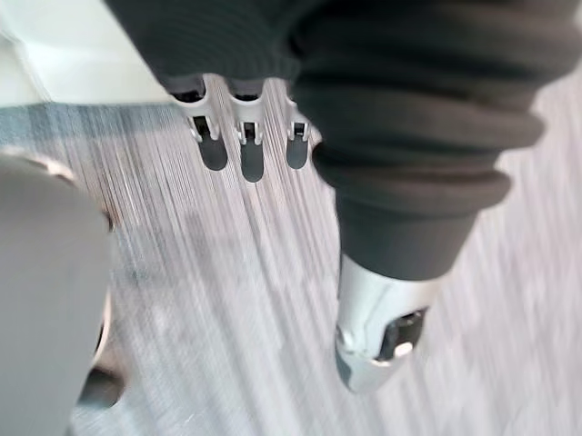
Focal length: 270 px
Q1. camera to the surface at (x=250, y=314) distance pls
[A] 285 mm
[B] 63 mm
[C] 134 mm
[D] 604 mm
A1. D

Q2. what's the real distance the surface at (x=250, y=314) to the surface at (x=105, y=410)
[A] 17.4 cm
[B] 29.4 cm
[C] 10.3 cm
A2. B

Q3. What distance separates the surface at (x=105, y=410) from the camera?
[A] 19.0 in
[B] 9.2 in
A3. A

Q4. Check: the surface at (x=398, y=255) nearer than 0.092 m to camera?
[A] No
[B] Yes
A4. B

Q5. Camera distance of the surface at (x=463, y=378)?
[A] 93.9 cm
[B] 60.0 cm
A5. A

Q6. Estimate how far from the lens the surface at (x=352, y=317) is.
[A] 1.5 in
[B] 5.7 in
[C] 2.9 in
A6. C

